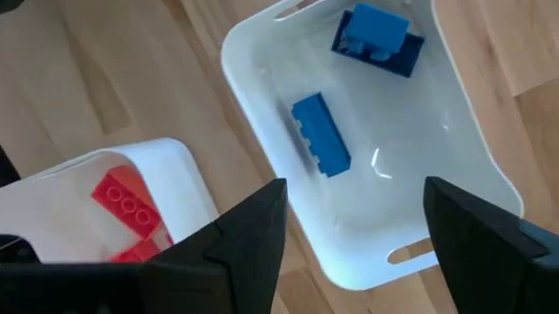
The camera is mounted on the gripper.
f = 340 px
Break down the path from the hand to the red block at pixel [111, 194] into its three gripper-frame parts. Roughly is fine.

left by 20 centimeters, down by 10 centimeters, forward by 16 centimeters

Tell me how much farther the gripper must advance to line up with the blue block at pixel [318, 130]. Roughly is fine.

about 15 centimeters

What direction, left or right, puts the gripper in line with the blue block at pixel [318, 130]?

left

